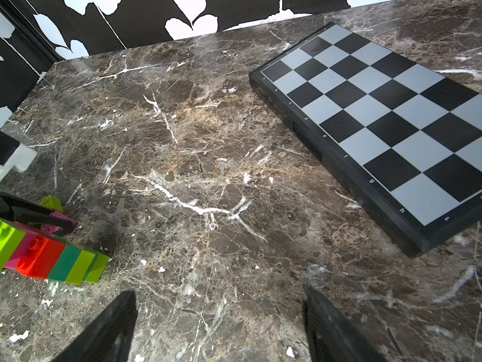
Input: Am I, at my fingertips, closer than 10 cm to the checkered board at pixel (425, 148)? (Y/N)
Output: N
